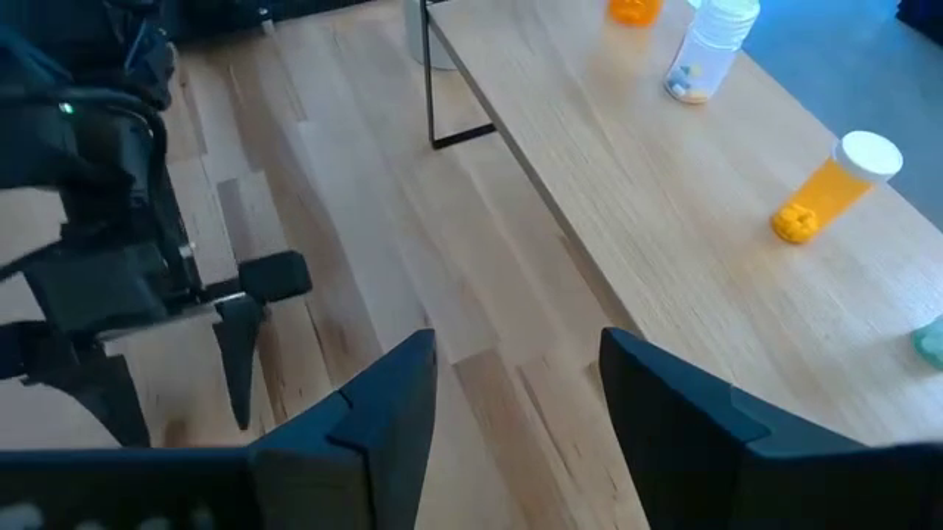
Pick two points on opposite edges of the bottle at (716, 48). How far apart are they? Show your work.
True span: about 3.2 cm
Opposite edges: (687, 33), (734, 58)
Span in pixels = sqrt((734 - 687)^2 + (58 - 33)^2) = 53 px
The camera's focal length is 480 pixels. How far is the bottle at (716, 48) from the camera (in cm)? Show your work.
Depth = focal length * true span / span in pixels = 480 * 3.2 / 53 = 29.0 cm
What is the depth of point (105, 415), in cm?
26.0
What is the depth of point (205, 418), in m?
0.338
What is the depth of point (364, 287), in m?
0.397
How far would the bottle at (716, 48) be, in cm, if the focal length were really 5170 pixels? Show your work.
Depth = focal length * true span / span in pixels = 5170 * 3.2 / 53 = 312.2 cm
